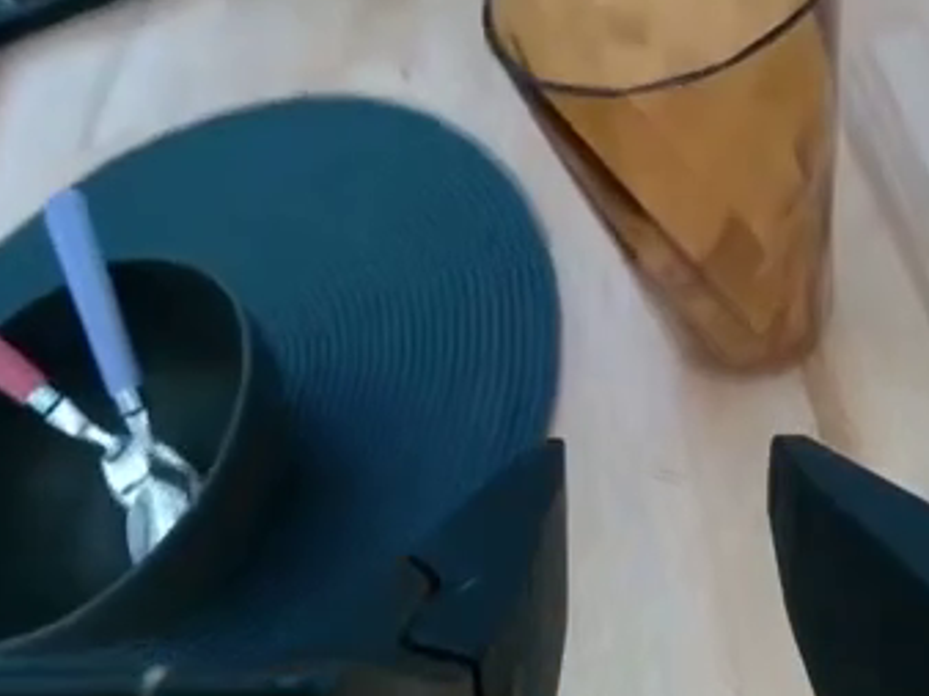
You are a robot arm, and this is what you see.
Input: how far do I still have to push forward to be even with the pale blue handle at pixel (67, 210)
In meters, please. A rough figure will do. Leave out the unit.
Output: 0.23
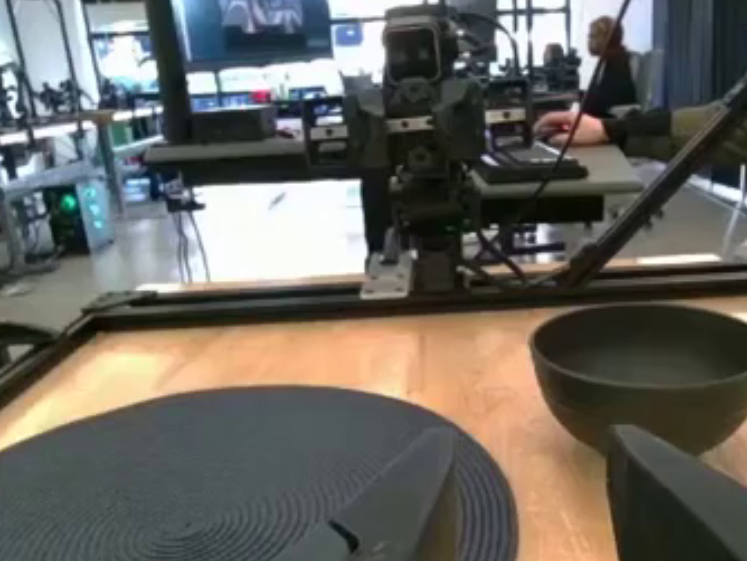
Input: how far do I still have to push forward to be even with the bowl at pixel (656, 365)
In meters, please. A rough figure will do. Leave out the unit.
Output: 0.37
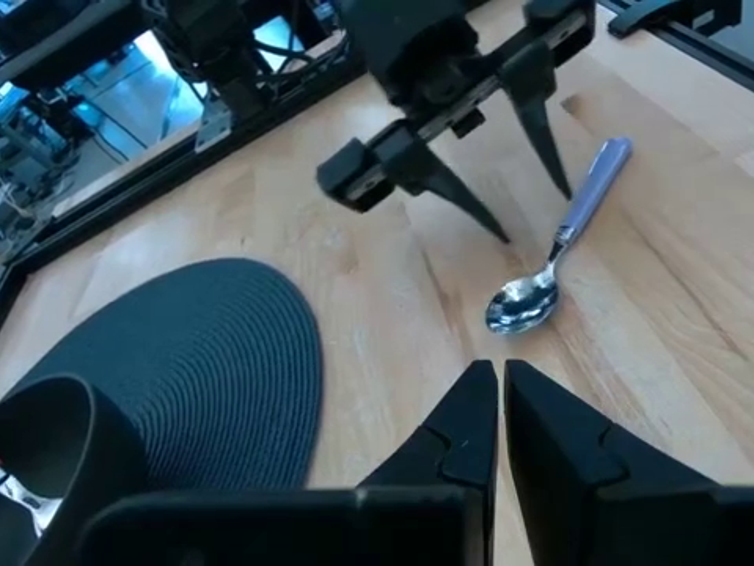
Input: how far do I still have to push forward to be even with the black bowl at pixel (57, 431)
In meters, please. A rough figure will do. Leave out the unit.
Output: 0.16
